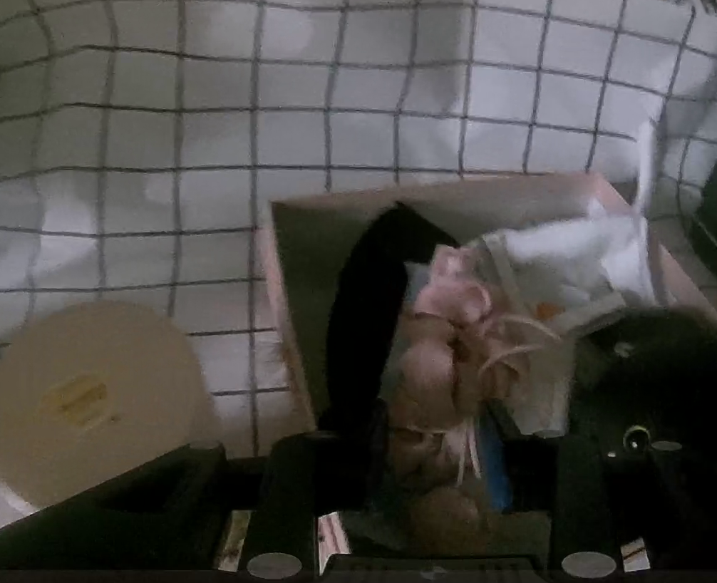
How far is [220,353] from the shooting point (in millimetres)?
269

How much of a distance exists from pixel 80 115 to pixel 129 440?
0.24m

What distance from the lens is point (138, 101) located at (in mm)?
294

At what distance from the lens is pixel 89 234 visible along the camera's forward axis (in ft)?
0.93

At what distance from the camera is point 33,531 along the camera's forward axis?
6.3cm

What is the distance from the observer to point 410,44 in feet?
1.00

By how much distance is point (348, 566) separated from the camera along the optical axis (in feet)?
0.20

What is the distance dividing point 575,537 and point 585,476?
0.02 metres

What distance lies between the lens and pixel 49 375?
0.442ft

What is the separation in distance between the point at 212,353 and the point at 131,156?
0.13 m

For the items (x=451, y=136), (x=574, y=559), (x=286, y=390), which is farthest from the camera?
(x=451, y=136)

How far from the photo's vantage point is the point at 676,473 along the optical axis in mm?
75

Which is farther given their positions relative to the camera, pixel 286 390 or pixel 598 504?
pixel 286 390

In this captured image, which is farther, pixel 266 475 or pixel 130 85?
pixel 130 85

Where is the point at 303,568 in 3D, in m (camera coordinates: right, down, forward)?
(-0.008, 0.036, 0.063)

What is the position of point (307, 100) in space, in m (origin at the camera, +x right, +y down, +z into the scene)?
(-0.034, -0.118, 0.320)

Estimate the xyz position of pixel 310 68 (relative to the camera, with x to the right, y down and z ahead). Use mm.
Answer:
(-32, -133, 302)

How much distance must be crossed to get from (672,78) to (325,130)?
0.24 metres

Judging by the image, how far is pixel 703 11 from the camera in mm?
263

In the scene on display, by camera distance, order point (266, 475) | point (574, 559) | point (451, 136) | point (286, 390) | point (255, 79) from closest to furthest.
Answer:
point (574, 559) < point (266, 475) < point (286, 390) < point (255, 79) < point (451, 136)

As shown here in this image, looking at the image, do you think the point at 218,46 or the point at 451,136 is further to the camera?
the point at 451,136

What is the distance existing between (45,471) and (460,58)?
0.32 metres

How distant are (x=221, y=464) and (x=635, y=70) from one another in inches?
13.74
